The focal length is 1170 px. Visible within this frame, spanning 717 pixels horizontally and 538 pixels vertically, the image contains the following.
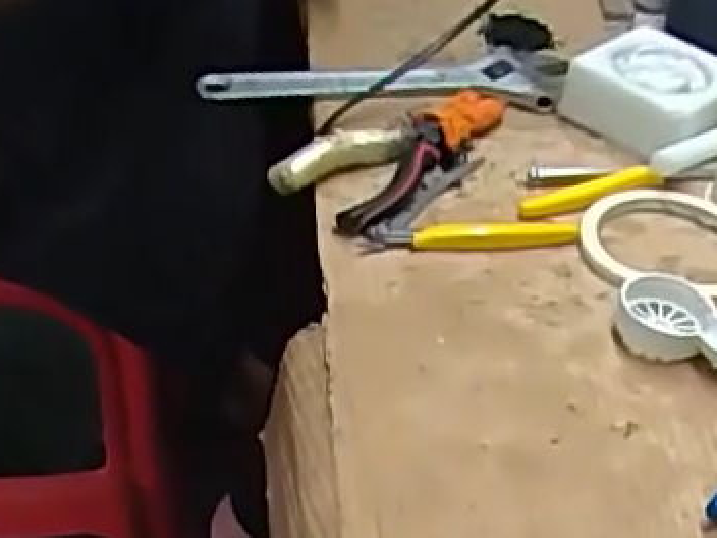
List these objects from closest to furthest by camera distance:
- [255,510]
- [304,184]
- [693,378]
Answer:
[693,378] < [304,184] < [255,510]

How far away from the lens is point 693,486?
51.1 cm

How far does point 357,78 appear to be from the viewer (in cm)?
71.4

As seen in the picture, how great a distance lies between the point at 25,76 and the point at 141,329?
8.48 inches

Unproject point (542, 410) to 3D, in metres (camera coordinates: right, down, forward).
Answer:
(0.086, 0.066, 0.539)

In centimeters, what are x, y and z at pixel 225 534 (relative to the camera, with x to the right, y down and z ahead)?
(-14.2, 28.4, 124.3)

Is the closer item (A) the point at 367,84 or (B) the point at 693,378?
(B) the point at 693,378

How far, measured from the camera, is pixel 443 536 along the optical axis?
1.591 feet

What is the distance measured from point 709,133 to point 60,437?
82.6 cm

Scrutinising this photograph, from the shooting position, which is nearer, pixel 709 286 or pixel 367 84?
pixel 709 286

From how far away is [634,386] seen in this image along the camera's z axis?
0.556 meters

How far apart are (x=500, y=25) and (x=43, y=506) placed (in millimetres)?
679

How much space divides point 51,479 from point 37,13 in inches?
19.57

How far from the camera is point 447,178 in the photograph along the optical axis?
66.4cm

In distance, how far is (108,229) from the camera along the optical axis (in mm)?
920

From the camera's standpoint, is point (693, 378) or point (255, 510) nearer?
point (693, 378)

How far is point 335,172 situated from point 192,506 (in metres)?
0.801

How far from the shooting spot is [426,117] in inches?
27.37

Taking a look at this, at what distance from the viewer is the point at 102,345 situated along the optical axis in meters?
1.014

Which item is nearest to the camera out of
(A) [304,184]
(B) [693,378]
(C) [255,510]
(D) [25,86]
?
(B) [693,378]

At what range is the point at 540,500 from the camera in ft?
1.629

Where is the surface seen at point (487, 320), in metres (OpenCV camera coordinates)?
(0.065, 0.026, 0.580)

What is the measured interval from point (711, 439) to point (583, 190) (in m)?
0.185
